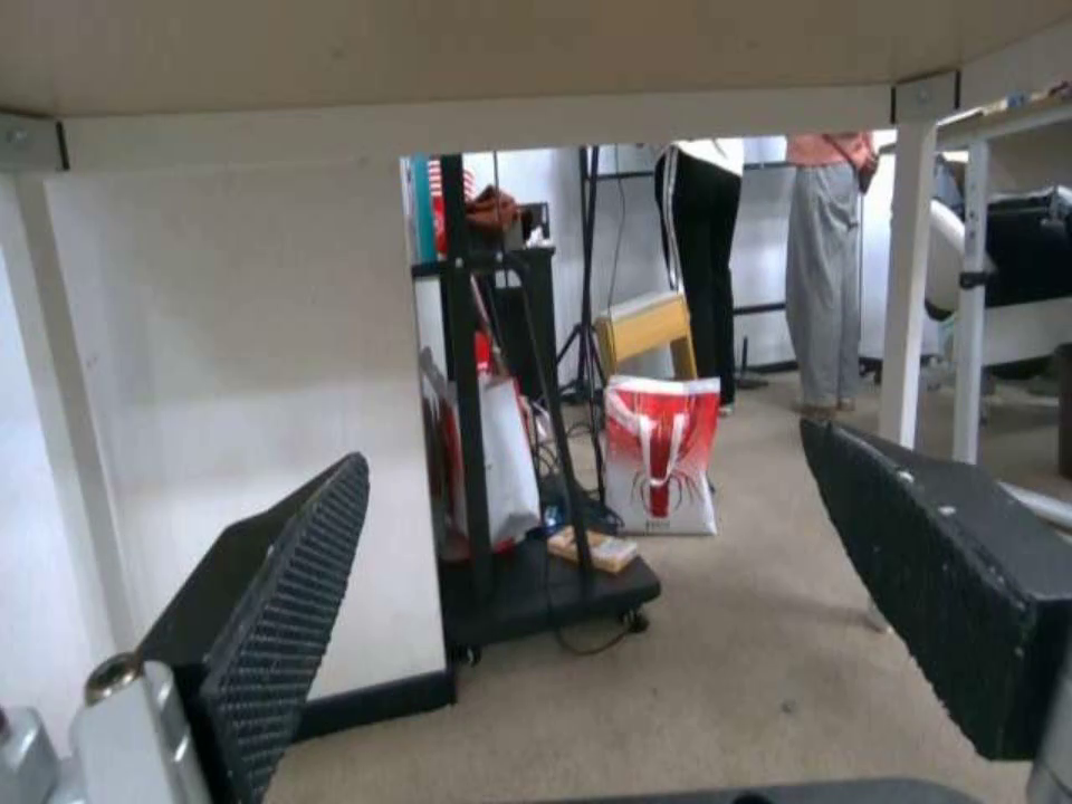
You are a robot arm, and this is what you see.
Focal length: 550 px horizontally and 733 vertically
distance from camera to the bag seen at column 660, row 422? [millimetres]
About 1376 mm.
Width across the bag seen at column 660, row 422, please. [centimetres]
About 25.4 cm.
